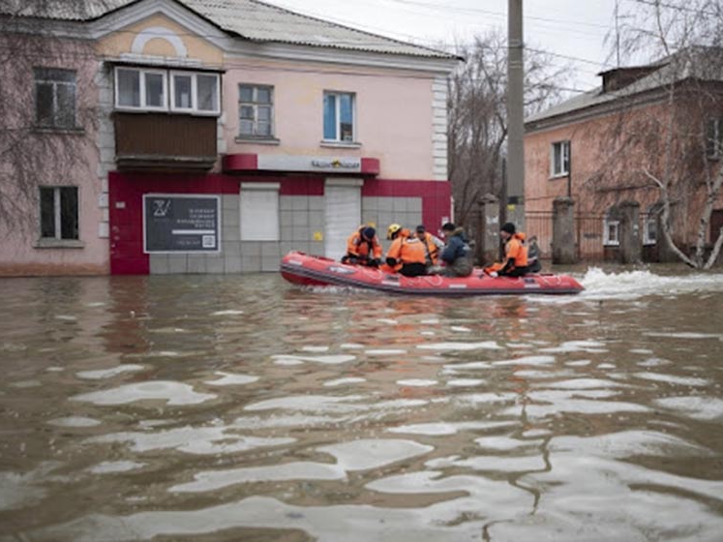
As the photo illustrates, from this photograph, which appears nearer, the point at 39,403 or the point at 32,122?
the point at 39,403

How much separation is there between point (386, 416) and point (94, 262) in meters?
20.5

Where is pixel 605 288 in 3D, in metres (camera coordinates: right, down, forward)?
(4.93, 0.36, 17.22)

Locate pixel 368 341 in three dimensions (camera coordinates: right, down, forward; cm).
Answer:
(7, 74, 907)

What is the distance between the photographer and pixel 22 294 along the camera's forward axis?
16396 mm

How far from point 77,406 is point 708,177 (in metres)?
22.6

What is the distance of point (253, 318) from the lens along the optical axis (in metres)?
11.4

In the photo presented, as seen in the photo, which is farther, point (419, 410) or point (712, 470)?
point (419, 410)

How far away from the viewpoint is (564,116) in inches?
1445

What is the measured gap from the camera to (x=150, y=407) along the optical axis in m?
5.59

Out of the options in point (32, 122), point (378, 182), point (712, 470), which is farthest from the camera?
point (378, 182)

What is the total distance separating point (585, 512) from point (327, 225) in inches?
918

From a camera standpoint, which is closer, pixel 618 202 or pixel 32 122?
pixel 32 122

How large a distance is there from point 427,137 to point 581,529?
25314 mm

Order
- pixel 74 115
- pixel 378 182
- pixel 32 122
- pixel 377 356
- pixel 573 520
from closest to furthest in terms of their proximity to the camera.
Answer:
pixel 573 520 < pixel 377 356 < pixel 32 122 < pixel 74 115 < pixel 378 182

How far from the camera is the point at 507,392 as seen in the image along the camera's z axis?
605cm

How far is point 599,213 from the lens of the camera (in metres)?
32.3

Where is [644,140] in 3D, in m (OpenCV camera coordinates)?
(8.31, -3.83, 25.03)

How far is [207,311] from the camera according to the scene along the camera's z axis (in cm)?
1255

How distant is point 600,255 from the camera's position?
1227 inches

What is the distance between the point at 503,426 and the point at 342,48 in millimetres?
22848

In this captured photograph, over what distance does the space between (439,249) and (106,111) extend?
11.0 meters

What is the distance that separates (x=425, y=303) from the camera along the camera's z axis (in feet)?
46.1
